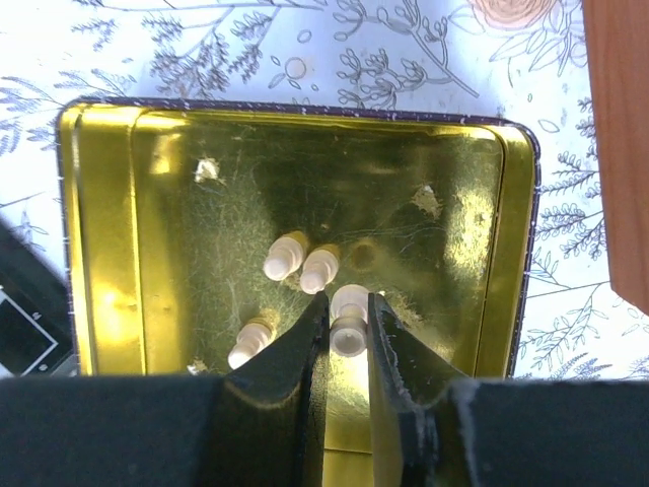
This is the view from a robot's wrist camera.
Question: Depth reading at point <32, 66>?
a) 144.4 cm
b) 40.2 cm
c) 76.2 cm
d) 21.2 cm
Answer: d) 21.2 cm

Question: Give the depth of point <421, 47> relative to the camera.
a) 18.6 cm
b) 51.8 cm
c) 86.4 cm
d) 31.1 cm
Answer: a) 18.6 cm

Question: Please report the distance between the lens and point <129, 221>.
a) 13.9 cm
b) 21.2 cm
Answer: b) 21.2 cm

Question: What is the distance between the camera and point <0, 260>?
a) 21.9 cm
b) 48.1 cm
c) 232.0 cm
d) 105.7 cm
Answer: a) 21.9 cm

